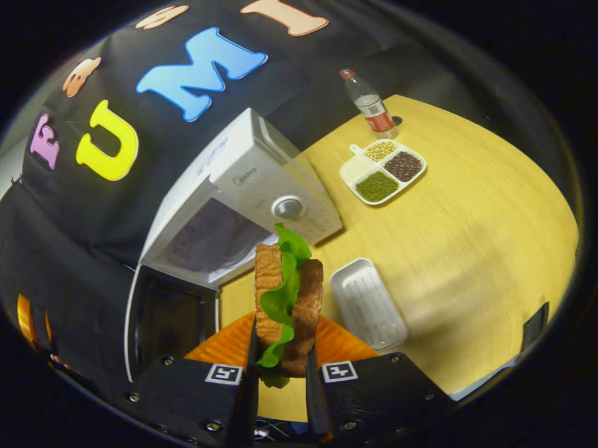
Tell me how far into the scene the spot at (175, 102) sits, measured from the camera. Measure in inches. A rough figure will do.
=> 16 inches
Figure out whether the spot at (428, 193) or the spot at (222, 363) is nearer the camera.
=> The spot at (222, 363)
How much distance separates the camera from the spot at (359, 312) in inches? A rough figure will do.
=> 10 inches
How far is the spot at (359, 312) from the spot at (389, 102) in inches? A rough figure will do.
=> 26 inches
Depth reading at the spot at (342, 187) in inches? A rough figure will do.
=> 17 inches
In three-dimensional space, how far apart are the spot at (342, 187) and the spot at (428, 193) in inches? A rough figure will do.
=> 7 inches
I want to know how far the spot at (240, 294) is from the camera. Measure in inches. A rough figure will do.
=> 18 inches
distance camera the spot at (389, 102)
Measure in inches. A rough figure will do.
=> 19 inches
